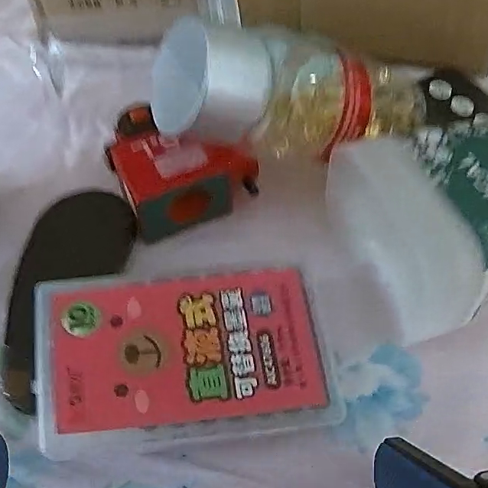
### In the image, which direction should the white-capped pill bottle at <272, 89> be nudged to increase its distance from the red toy train, right or left?
right

### Which word wrongly describes where the white-capped pill bottle at <272, 89> is relative to the red toy train, left or right?
left

